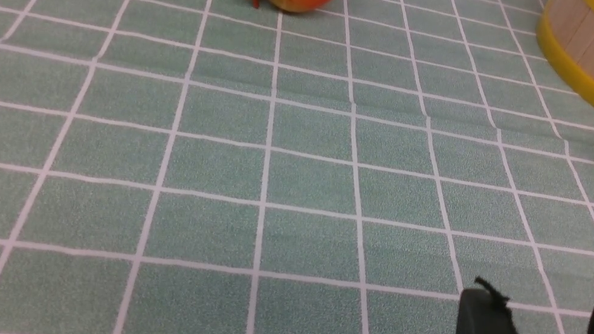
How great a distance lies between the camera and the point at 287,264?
236 mm

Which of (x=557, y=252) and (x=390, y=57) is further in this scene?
(x=390, y=57)

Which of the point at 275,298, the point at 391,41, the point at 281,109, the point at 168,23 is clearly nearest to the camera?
the point at 275,298

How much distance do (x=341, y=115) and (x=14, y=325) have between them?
0.196 meters

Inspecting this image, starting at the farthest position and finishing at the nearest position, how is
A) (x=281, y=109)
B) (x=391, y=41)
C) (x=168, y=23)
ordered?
(x=391, y=41) → (x=168, y=23) → (x=281, y=109)

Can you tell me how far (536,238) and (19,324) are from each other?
0.791 ft

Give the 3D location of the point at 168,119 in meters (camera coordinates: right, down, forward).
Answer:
(-0.065, -0.024, 0.286)

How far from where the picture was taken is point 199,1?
1.226 feet

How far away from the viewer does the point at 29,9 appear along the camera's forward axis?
32.4cm

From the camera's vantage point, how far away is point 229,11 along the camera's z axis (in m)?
0.374

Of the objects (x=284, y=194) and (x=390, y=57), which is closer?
(x=284, y=194)

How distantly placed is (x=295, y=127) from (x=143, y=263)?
0.390 ft

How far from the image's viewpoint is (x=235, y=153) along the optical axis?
0.914 feet

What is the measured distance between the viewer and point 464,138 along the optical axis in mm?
334

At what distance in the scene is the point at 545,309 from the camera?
9.84 inches

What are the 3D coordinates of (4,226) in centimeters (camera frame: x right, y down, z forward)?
(-11.3, 2.3, 22.0)

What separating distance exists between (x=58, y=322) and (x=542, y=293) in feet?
0.695

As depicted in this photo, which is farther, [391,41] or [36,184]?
[391,41]

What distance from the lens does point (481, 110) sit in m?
0.361

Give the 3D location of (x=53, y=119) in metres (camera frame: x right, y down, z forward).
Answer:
(-0.114, -0.022, 0.267)

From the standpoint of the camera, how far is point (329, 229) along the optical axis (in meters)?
0.256

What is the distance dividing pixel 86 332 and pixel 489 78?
0.314 meters
